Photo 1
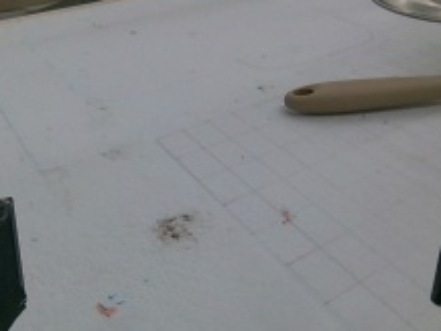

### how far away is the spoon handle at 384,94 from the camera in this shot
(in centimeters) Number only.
30.7

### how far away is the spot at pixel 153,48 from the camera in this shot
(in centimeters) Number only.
39.1

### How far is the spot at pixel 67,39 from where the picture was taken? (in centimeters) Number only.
40.0

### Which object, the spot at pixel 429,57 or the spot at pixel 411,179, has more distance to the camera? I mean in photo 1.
spot at pixel 429,57

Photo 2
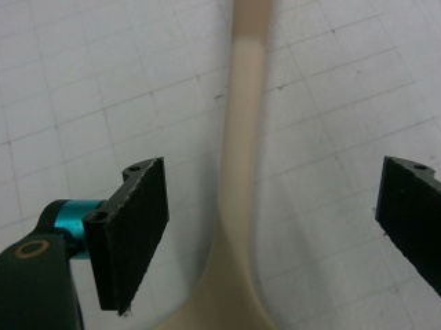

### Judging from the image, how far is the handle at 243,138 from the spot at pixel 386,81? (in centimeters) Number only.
7.2

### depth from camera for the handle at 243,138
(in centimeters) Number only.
13.5

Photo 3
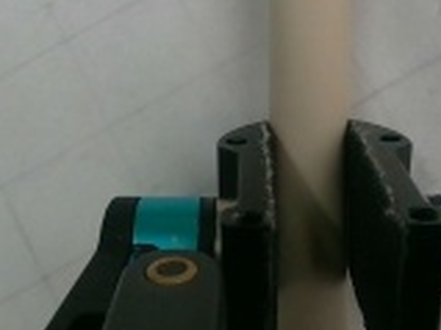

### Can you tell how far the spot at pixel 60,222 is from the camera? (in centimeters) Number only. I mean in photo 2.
7.4

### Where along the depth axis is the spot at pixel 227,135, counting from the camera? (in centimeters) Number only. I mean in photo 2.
13.6

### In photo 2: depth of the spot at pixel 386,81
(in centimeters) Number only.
13.3

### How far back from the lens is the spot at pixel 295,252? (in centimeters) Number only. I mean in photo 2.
12.1

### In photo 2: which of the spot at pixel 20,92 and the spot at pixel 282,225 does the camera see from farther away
spot at pixel 20,92

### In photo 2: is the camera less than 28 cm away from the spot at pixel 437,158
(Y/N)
Y.

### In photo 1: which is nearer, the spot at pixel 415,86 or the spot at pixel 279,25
spot at pixel 415,86

